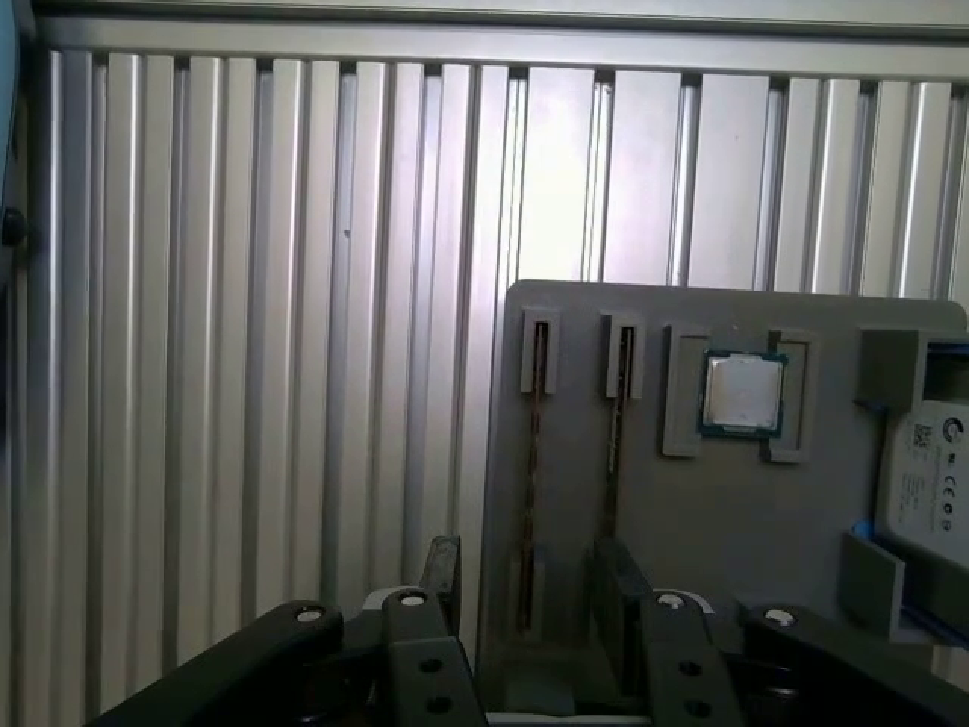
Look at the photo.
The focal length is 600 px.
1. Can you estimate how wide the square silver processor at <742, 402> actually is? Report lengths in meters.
The estimated width of the square silver processor at <742, 402> is 0.032 m.
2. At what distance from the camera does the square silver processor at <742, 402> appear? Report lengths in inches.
The camera is separated from the square silver processor at <742, 402> by 10.1 in.
